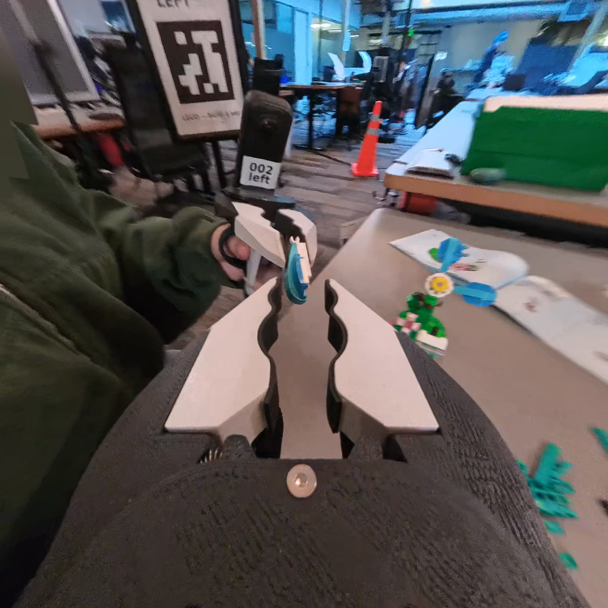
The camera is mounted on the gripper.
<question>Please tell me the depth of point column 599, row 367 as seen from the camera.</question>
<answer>0.300 metres</answer>
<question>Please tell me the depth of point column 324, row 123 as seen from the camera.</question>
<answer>4.820 metres</answer>
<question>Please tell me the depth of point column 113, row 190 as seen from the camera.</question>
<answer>2.690 metres</answer>
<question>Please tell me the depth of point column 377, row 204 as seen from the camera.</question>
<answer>2.438 metres</answer>
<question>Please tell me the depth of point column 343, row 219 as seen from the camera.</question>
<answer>2.187 metres</answer>
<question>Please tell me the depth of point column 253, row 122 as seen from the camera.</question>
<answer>0.229 metres</answer>
